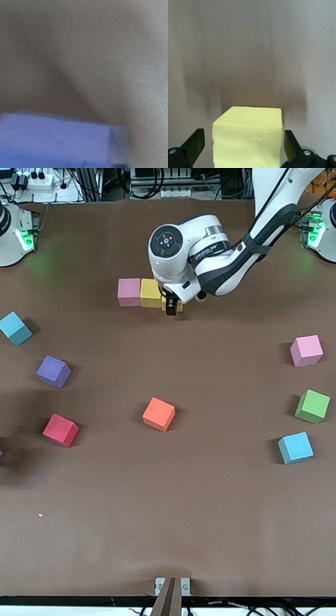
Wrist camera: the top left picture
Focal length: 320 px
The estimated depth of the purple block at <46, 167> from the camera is 12cm.
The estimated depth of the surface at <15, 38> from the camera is 18cm.
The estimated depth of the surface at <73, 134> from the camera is 15cm.
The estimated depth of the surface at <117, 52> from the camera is 18cm.
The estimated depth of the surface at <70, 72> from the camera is 18cm.
